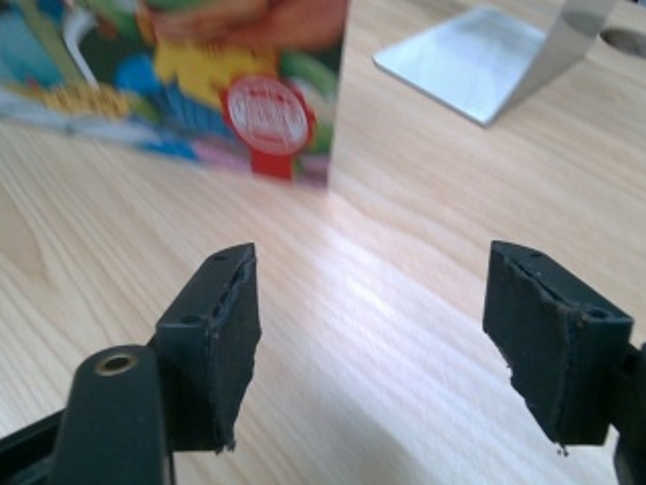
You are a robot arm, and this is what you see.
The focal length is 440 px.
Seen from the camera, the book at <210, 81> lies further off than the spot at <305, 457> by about four centimetres.
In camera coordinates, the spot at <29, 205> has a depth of seventeen centimetres.
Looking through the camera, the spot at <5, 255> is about sixteen centimetres away.
